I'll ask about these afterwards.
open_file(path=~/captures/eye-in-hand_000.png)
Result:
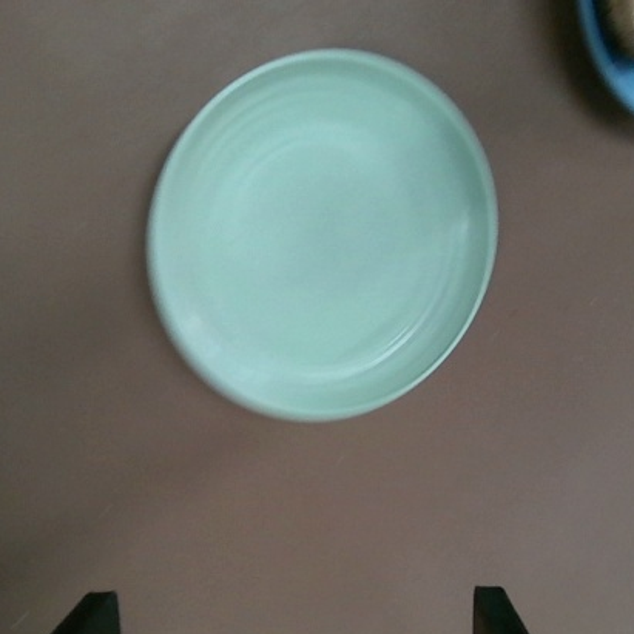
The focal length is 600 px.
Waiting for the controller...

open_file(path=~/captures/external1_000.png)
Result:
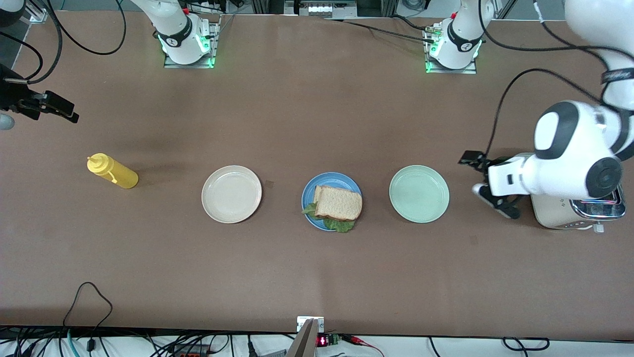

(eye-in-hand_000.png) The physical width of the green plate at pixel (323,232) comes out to 20.8 centimeters.
